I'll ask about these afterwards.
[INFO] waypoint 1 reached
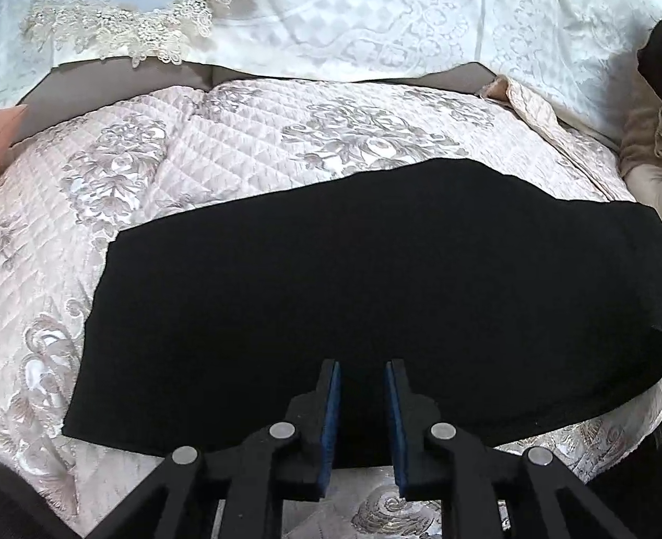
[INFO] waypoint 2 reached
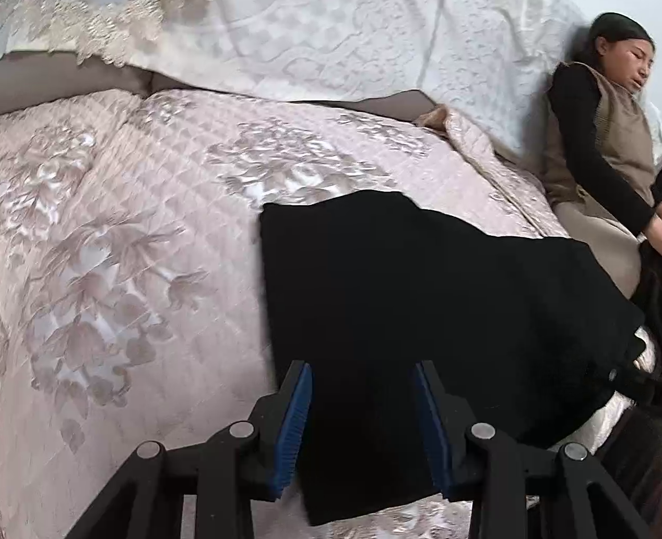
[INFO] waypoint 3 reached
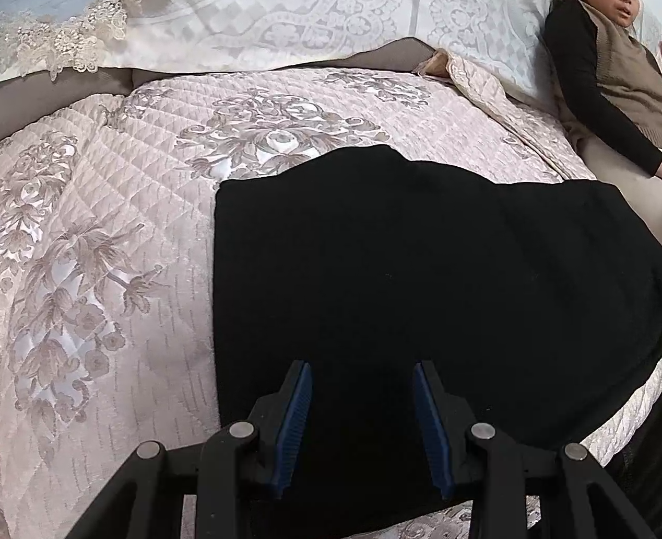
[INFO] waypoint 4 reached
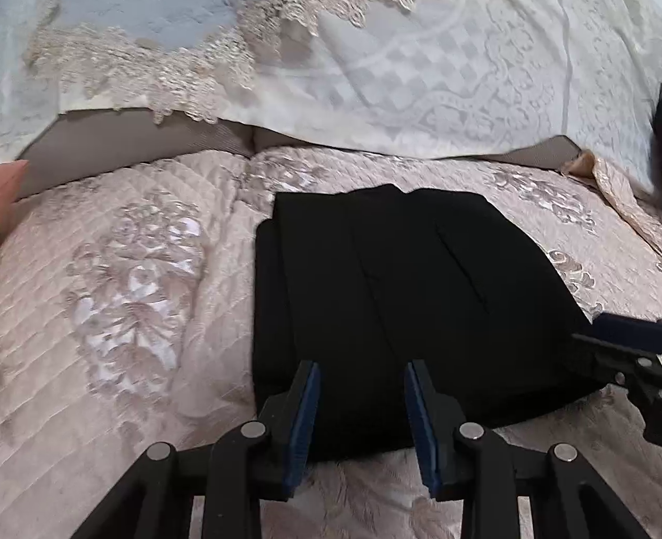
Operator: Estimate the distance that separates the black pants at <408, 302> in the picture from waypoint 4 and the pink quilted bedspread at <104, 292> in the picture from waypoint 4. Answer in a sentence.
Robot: The distance is about 242 millimeters.
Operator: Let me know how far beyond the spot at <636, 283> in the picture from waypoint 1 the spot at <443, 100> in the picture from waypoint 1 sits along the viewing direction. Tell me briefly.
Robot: 267 millimeters behind.
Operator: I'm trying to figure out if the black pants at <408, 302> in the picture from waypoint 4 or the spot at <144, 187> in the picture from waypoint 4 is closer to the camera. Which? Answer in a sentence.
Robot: I'd say the black pants at <408, 302> in the picture from waypoint 4.
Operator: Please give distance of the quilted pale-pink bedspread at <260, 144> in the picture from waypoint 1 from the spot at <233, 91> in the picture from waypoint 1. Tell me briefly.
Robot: About 218 millimeters apart.
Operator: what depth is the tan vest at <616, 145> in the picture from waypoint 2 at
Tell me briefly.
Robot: 434 millimeters or so.
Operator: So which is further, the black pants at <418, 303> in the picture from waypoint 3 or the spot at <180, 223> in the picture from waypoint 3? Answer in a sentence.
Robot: It's the spot at <180, 223> in the picture from waypoint 3.
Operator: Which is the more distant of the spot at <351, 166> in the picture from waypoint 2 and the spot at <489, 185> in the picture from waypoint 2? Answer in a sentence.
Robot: The farther one is the spot at <489, 185> in the picture from waypoint 2.
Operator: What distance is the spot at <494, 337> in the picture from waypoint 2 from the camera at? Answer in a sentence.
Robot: It's 199 millimeters away.
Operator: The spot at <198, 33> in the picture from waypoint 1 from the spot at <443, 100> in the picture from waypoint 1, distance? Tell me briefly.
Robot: ~433 millimeters
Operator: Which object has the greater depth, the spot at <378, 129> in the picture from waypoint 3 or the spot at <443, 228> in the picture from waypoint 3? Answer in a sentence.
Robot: I'd go with the spot at <378, 129> in the picture from waypoint 3.
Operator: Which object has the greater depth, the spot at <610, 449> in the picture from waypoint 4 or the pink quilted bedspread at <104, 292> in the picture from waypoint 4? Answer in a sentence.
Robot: The pink quilted bedspread at <104, 292> in the picture from waypoint 4 is farther.
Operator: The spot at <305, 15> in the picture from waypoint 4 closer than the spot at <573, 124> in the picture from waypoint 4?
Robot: yes
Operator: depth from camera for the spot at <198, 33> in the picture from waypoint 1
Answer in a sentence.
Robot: It's roughly 405 millimeters from the lens.
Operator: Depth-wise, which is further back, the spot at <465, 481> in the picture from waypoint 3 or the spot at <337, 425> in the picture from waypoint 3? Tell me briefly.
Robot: the spot at <337, 425> in the picture from waypoint 3
